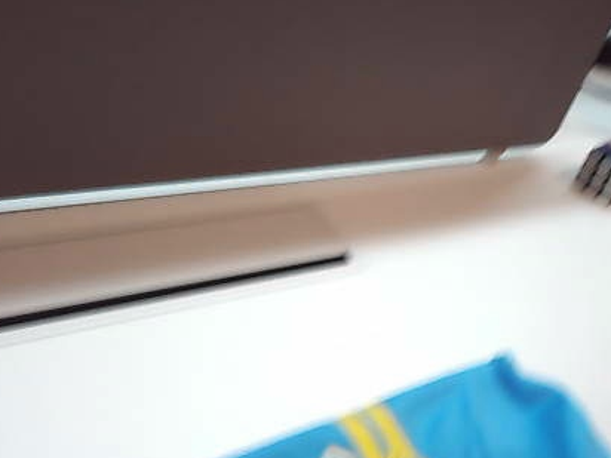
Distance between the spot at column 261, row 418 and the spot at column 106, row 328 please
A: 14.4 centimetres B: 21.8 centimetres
A
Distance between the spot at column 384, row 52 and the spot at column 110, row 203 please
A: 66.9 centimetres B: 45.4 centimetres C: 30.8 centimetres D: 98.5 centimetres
C
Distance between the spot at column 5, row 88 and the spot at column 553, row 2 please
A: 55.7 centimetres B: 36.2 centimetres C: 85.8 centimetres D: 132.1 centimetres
A
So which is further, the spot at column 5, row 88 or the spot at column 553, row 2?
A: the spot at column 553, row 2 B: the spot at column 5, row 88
A
